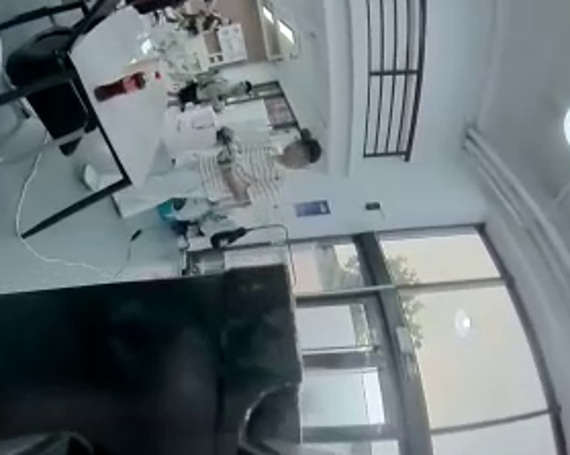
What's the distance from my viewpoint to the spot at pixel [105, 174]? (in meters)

2.354 m

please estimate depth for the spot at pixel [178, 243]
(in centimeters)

453.0 cm

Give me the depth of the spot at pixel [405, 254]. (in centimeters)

458.3 cm

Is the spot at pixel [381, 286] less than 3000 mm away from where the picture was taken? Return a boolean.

false

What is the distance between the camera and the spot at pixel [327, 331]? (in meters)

3.788 m

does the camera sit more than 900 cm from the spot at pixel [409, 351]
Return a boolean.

false

